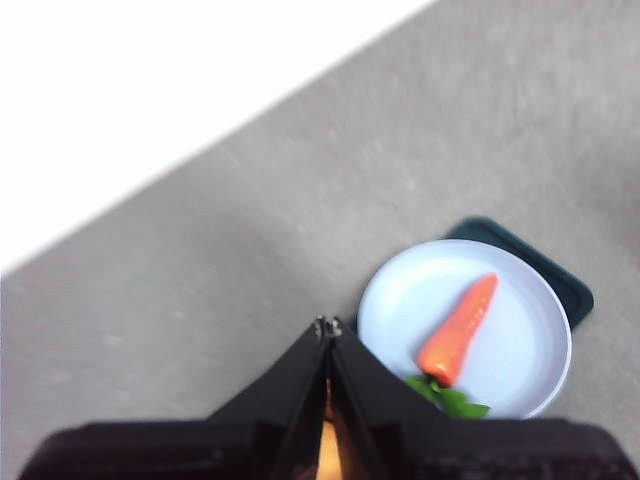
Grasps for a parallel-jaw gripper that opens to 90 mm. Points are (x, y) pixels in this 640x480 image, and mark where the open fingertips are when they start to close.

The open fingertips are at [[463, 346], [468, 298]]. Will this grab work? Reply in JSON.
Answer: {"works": false, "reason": "too_narrow"}

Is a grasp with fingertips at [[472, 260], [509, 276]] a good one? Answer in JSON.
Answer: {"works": false, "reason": "too_narrow"}

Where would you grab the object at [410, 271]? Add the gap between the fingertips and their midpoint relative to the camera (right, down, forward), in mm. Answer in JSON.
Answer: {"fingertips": [[439, 314], [493, 329]], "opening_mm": 54, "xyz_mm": [144, 85, 472]}

